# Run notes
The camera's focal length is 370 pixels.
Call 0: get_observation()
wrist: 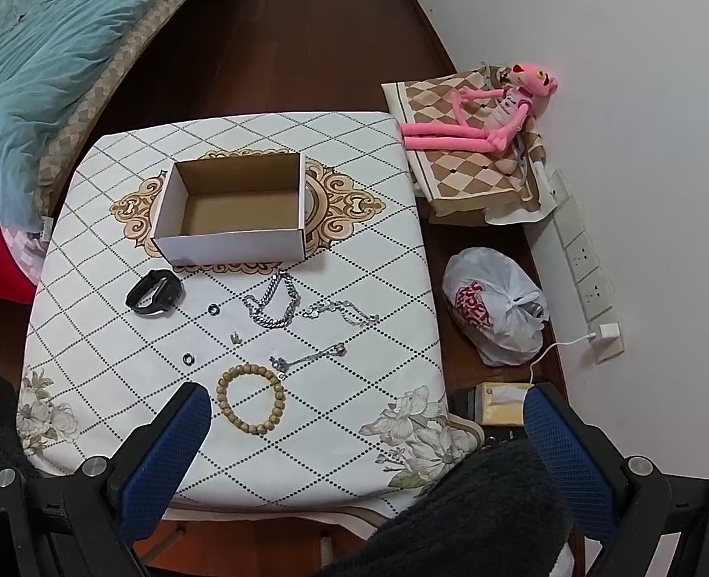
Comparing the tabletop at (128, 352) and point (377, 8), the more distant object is point (377, 8).
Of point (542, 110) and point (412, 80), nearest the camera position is point (542, 110).
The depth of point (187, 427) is 9.3 cm.
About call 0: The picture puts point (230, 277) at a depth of 44.1 cm.
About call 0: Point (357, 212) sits 49.1 cm from the camera.
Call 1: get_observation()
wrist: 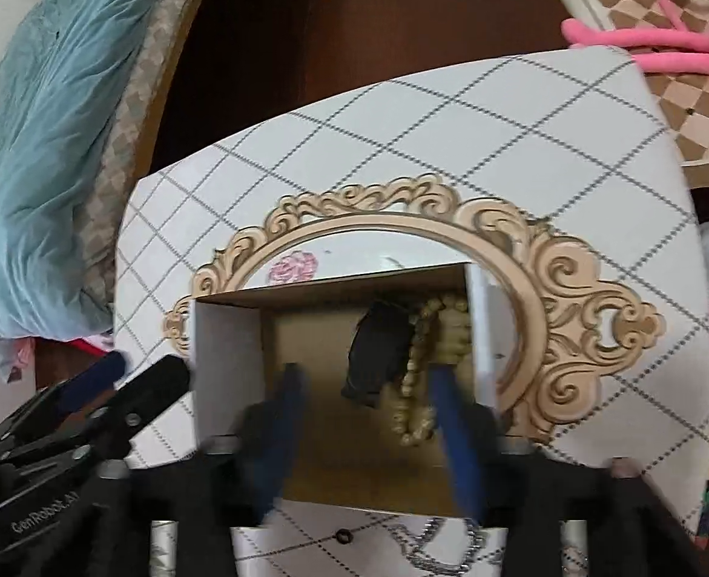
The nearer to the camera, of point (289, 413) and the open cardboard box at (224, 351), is point (289, 413).
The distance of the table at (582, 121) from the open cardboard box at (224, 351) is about 29.2 cm.
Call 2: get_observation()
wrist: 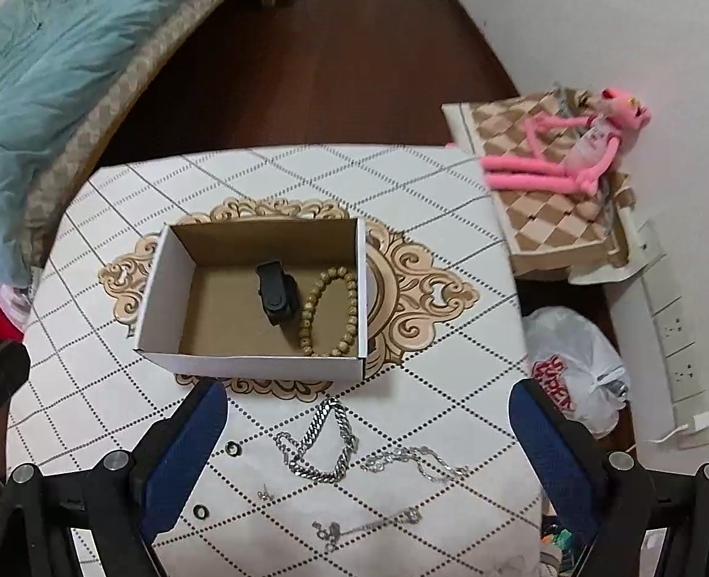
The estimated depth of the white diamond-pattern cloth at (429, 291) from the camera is 34.8 cm.
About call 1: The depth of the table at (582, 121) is 20.0 cm.
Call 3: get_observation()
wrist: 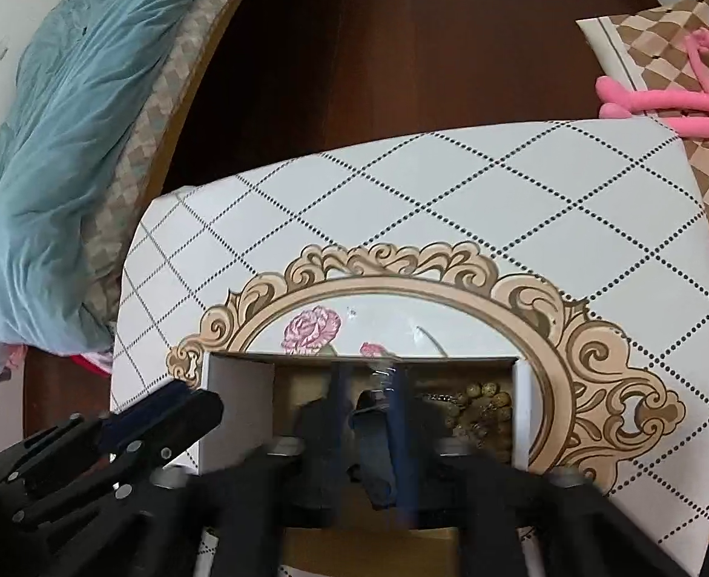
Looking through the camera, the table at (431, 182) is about 25.7 cm away.
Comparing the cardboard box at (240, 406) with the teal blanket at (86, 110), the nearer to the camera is the cardboard box.
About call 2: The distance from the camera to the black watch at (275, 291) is 29.0 cm.
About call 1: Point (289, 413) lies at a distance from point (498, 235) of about 17.4 cm.
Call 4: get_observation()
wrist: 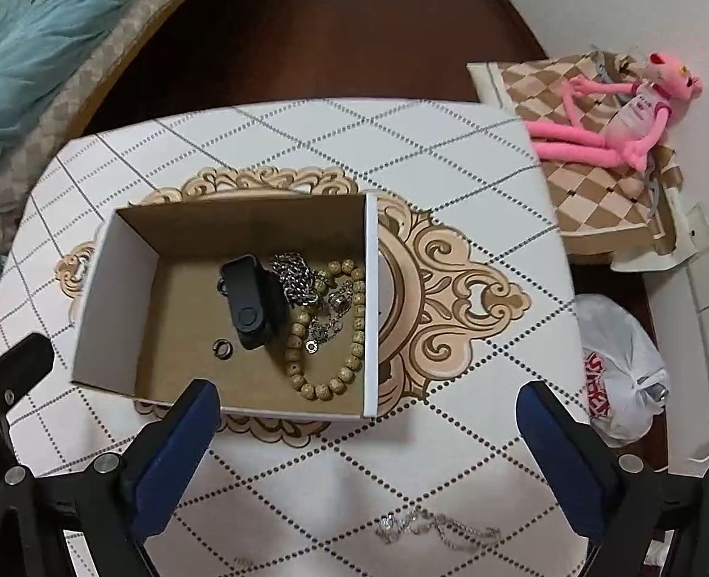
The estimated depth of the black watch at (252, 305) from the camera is 19.6 cm.
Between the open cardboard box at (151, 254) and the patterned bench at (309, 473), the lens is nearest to the patterned bench.
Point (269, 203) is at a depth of 21.0 cm.
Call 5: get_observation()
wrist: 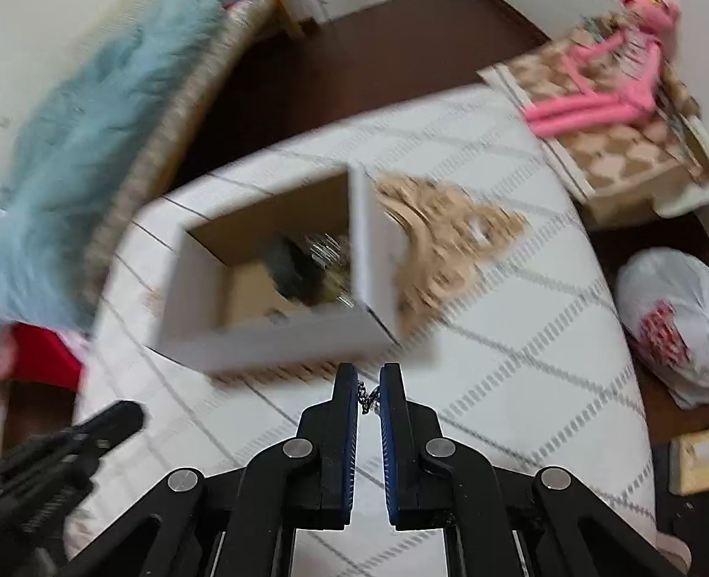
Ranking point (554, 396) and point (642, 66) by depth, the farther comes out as point (642, 66).
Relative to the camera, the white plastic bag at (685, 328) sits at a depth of 36.1 cm.
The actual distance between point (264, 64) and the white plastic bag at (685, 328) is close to 224.5 cm.
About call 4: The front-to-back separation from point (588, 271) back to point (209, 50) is 47.3 cm.
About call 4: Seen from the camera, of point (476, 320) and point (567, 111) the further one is point (567, 111).
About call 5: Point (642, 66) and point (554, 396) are 61.6 cm apart.
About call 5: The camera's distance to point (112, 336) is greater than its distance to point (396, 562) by 21.4 cm.
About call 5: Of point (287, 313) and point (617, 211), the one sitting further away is point (617, 211).
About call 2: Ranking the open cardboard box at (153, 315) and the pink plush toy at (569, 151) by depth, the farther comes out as the pink plush toy.
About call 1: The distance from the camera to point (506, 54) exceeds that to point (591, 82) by 47.2 cm.
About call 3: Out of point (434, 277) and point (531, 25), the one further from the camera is point (531, 25).
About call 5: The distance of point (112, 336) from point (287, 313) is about 26.9 cm.
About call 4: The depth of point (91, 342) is 18.8 cm.
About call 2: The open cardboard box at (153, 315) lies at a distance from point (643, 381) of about 82.0 cm.
